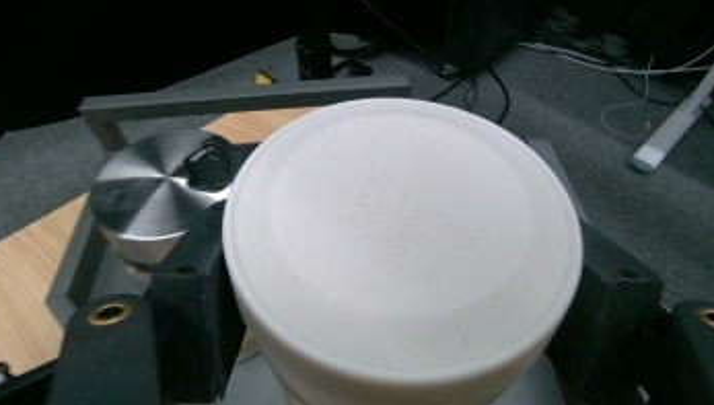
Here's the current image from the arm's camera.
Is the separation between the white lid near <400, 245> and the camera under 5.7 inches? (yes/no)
yes
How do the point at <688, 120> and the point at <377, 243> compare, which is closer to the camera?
the point at <377, 243>
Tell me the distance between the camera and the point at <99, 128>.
11.7 inches
